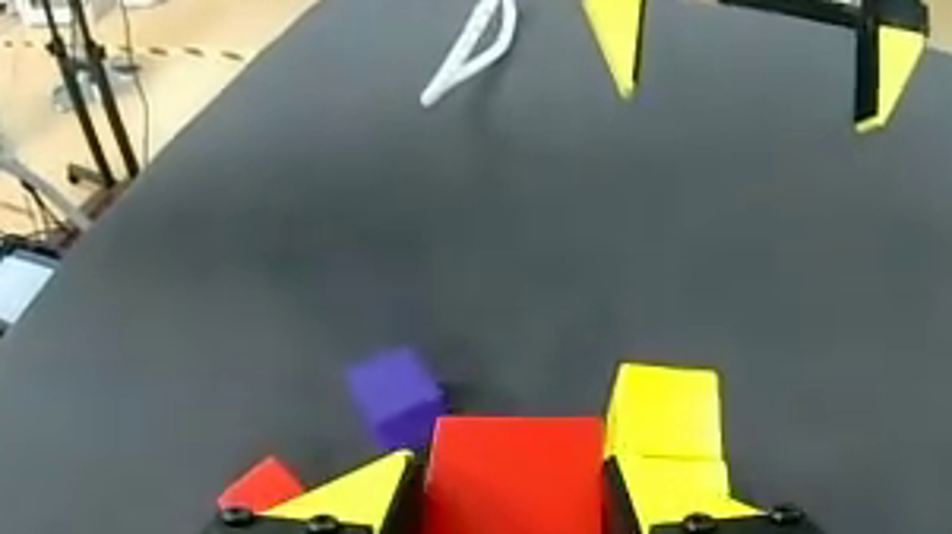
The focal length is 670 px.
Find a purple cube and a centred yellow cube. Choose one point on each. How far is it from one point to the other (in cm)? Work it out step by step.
Purple cube: pixel (400, 396), depth ≈ 25.1 cm
Centred yellow cube: pixel (665, 406), depth ≈ 18.2 cm
Difference in the image plane ≈ 9.1 cm
Depth difference = 25.1 − 18.2 = 6.9 cm
Distance = √(difference in the image plane² + depth difference²) = √(9.1² + 6.9²) = 11.4 cm
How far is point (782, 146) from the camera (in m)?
0.433
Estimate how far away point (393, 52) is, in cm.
51.5
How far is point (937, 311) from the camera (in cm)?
32.4
